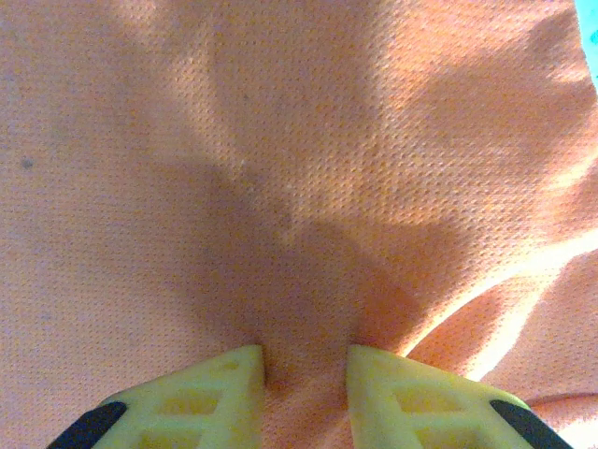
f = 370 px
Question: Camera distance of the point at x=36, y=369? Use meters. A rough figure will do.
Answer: 0.10

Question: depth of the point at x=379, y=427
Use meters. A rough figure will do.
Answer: 0.06

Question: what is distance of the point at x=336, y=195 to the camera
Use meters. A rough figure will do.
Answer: 0.08

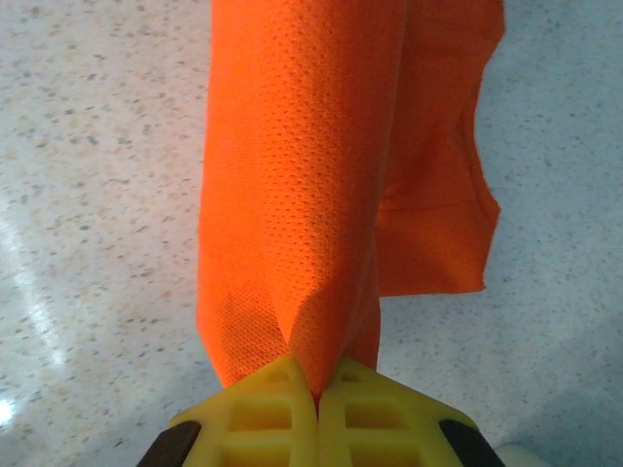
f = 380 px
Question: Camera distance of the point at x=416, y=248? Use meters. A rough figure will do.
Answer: 0.26

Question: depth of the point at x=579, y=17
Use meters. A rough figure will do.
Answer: 0.31

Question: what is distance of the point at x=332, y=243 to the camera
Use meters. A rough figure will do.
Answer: 0.08

